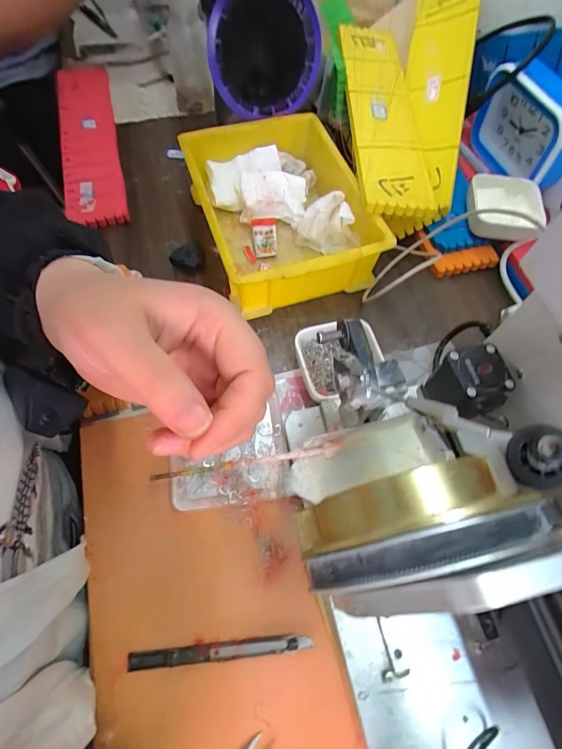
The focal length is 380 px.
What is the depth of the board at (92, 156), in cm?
54.4
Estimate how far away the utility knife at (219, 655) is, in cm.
28.9
